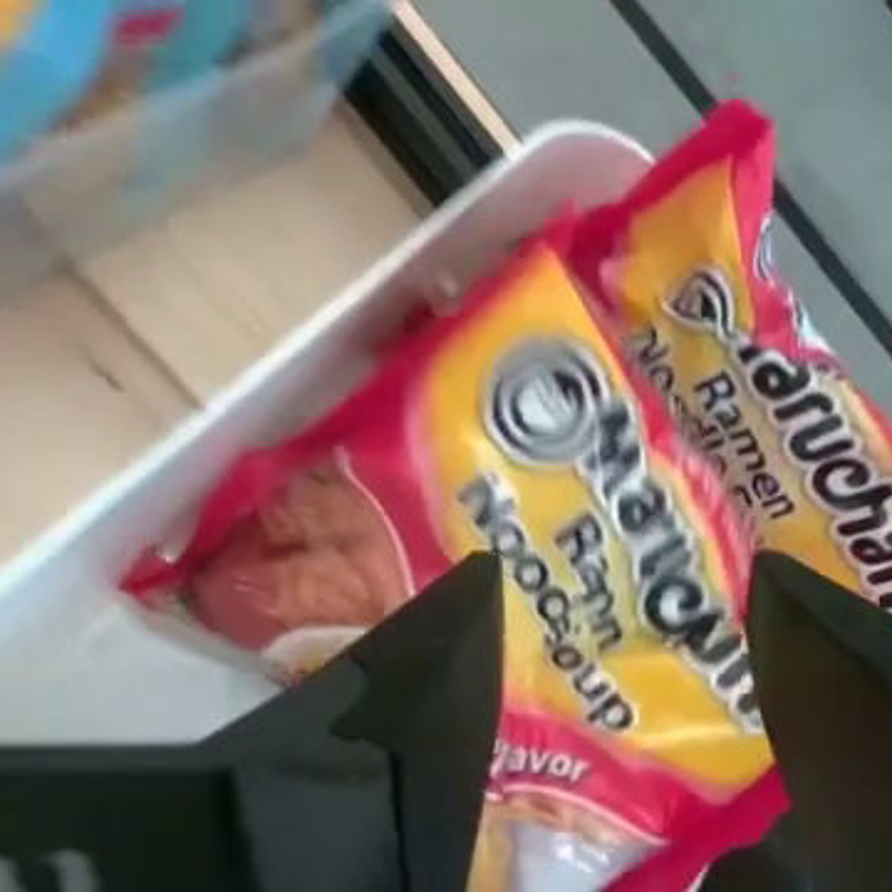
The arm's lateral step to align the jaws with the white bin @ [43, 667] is 118 mm to the left.
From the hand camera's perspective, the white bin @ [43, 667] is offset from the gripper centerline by 46 mm down.
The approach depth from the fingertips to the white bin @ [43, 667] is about 44 mm.
